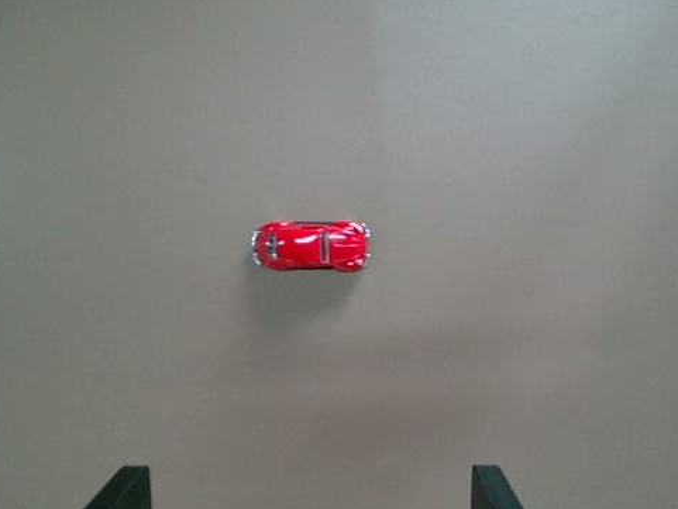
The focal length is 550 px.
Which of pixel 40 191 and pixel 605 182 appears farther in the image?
pixel 40 191

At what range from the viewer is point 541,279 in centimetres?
52.3

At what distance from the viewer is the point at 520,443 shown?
21.22 inches

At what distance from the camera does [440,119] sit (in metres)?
0.517

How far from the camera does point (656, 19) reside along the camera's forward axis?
0.494 m

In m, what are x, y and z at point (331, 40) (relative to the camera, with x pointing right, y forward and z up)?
(-0.006, 0.518, 0.201)

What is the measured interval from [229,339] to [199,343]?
0.032 metres

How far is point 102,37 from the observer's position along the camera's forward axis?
53.5 cm

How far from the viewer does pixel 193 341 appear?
558 mm

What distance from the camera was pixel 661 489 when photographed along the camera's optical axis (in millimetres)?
532

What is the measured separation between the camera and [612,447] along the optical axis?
532mm

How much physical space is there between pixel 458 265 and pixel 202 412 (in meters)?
0.301

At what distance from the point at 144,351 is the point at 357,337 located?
0.724ft

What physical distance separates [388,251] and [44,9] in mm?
409

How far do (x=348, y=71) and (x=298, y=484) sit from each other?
41.7cm

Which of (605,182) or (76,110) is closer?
(605,182)

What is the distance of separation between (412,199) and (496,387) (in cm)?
20.4

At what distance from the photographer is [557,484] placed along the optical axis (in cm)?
54.0

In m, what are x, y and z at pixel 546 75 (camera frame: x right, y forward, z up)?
(0.192, 0.506, 0.165)

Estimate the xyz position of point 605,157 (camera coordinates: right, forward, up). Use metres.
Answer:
(0.250, 0.508, 0.091)
